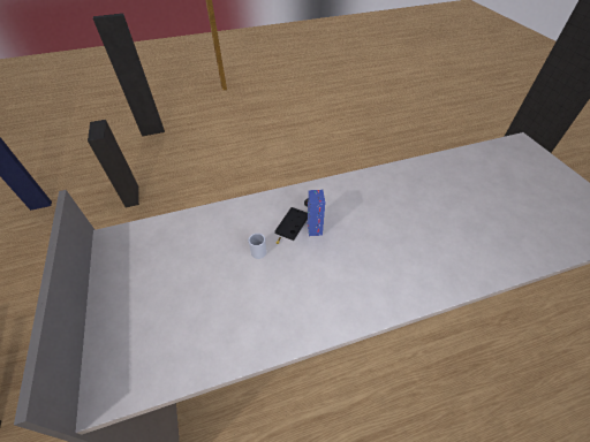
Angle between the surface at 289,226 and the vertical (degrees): 87
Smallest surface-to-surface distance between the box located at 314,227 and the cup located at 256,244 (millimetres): 152
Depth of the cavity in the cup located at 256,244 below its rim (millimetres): 64
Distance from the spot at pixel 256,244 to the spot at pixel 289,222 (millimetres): 145
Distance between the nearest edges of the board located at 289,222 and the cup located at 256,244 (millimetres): 67
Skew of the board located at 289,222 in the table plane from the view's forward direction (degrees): 27
